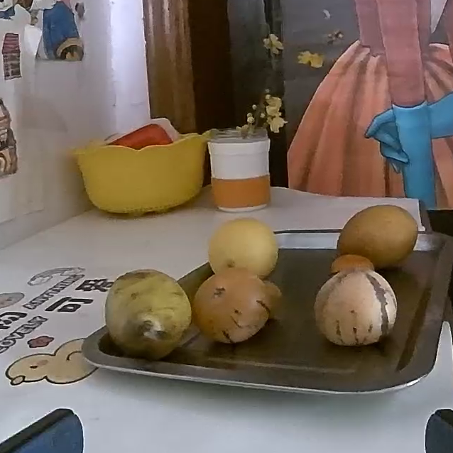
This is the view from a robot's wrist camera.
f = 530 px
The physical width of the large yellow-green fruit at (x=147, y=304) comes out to 4.9 cm.
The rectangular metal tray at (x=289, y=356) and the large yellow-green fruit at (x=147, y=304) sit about 8.6 cm from each other.
